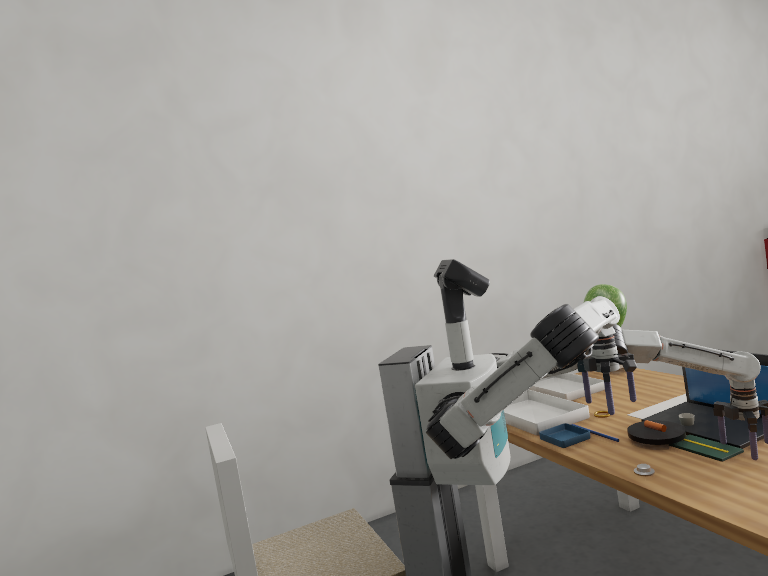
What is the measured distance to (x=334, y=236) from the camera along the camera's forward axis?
3.005 m

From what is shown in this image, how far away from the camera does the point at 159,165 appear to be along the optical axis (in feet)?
8.721

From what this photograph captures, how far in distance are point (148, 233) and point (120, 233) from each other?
125 mm

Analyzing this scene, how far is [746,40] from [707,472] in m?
4.354

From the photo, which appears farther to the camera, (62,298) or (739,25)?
(739,25)

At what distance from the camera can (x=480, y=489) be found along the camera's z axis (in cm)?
241.8

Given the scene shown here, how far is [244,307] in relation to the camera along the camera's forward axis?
9.228 feet

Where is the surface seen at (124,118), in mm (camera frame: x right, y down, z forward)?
(-1273, -832, 2599)

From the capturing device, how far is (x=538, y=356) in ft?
3.592

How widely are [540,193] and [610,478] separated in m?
2.328

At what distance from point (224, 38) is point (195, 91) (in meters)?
0.332

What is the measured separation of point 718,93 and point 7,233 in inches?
193.84

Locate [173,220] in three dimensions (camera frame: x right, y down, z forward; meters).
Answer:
(-1.066, -0.342, 2.682)

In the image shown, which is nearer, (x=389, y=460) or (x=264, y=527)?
(x=264, y=527)

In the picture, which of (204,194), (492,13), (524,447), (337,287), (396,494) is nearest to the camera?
(396,494)

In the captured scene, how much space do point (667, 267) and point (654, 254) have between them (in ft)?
0.539

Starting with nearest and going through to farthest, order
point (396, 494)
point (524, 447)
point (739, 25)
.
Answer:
point (396, 494) < point (524, 447) < point (739, 25)

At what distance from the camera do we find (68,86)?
2.509m

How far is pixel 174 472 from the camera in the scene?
2.676 m

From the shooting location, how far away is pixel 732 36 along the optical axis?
4.297 metres

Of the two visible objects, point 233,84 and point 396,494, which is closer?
point 396,494

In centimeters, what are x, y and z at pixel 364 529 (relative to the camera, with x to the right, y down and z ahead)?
(-7.3, 90.6, 198.7)

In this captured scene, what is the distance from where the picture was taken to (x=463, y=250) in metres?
3.326
